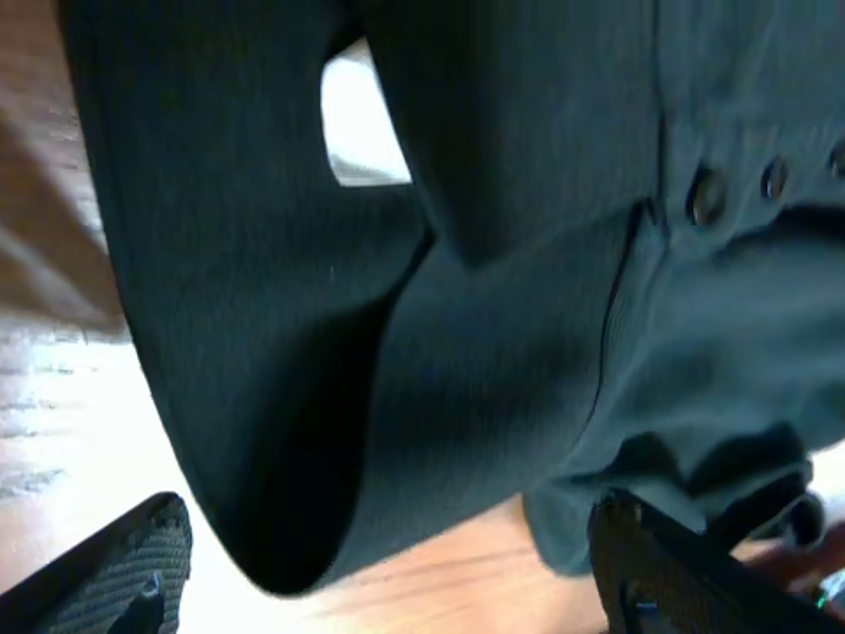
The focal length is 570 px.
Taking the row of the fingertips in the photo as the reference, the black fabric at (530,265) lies above it.
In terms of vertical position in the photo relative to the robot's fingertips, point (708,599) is further down.
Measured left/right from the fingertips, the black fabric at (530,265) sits 3.4 cm to the right.
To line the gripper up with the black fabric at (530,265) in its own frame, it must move 2.3 cm up.
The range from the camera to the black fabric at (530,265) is 13.7 cm.
